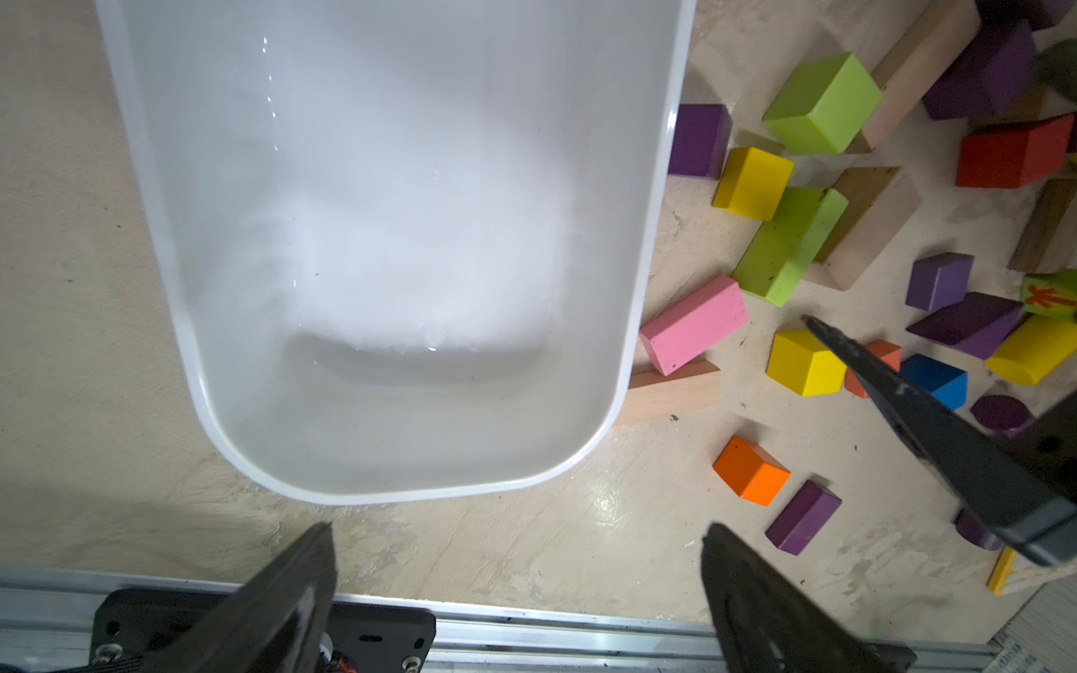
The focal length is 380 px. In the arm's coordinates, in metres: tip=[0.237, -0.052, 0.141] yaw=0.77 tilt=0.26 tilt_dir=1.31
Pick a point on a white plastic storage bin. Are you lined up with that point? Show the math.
White plastic storage bin: pixel (401, 164)
Spot straight below the gripper: (470, 346)
Error right in the image ≈ -0.027 m
Error up in the image ≈ 0.087 m
Image right, in the arm's axes = (cos(yaw), sin(yaw)) = (cos(0.77), sin(0.77)) = (0.718, 0.696)
Image up, in the arm's axes = (-sin(yaw), cos(yaw)) = (-0.696, 0.718)
Move = error right × image right + error up × image up = -0.027 × (0.718, 0.696) + 0.087 × (-0.696, 0.718) = (-0.080, 0.044) m
New position = tip + move = (0.237, -0.052) + (-0.080, 0.044) = (0.157, -0.008) m
Length of the move = √((-0.080)² + 0.044²) = 0.091 m
Lined up (within 0.02 m)? 0.091 ≥ 0.02, so no
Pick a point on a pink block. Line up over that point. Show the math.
Pink block: pixel (708, 316)
Spot straight below the gripper: (470, 346)
Error right in the image ≈ 0.137 m
Error up in the image ≈ 0.011 m
Image right, in the arm's axes = (cos(yaw), sin(yaw)) = (cos(0.77), sin(0.77)) = (0.718, 0.696)
Image up, in the arm's axes = (-sin(yaw), cos(yaw)) = (-0.696, 0.718)
Move = error right × image right + error up × image up = 0.137 × (0.718, 0.696) + 0.011 × (-0.696, 0.718) = (0.091, 0.103) m
New position = tip + move = (0.237, -0.052) + (0.091, 0.103) = (0.328, 0.051) m
Length of the move = √(0.091² + 0.103²) = 0.137 m
Lined up already (within 0.02 m)? 0.137 ≥ 0.02, so no
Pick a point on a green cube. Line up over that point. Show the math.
Green cube: pixel (828, 99)
Spot straight below the gripper: (470, 346)
Error right in the image ≈ 0.170 m
Error up in the image ≈ 0.114 m
Image right, in the arm's axes = (cos(yaw), sin(yaw)) = (cos(0.77), sin(0.77)) = (0.718, 0.696)
Image up, in the arm's axes = (-sin(yaw), cos(yaw)) = (-0.696, 0.718)
Move = error right × image right + error up × image up = 0.170 × (0.718, 0.696) + 0.114 × (-0.696, 0.718) = (0.043, 0.200) m
New position = tip + move = (0.237, -0.052) + (0.043, 0.200) = (0.280, 0.148) m
Length of the move = √(0.043² + 0.200²) = 0.205 m
Lined up already (within 0.02 m)? 0.205 ≥ 0.02, so no
